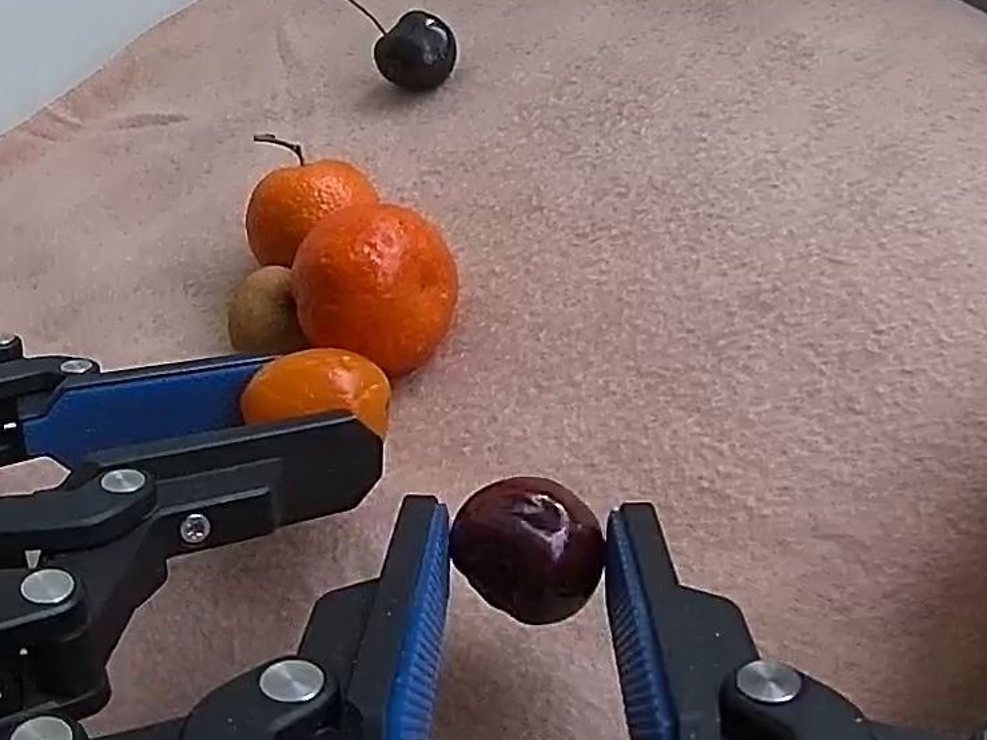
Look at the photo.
[request] So how far away from us is the dark cherry at pixel [528, 544] in this picture? I need it in centimetres.
[reply] 11.9 cm
[request] What's the actual width across the dark cherry at pixel [528, 544]? I need it in centimetres.
[reply] 2.4 cm
[request] In the actual world, the dark cherry at pixel [528, 544] is how far from the small brown fruit at pixel [261, 309]? I need it in centimetres.
[reply] 10.6 cm
[request] What is the distance between the camera and the small brown fruit at pixel [261, 309]? I need it in centimetres.
[reply] 19.5 cm
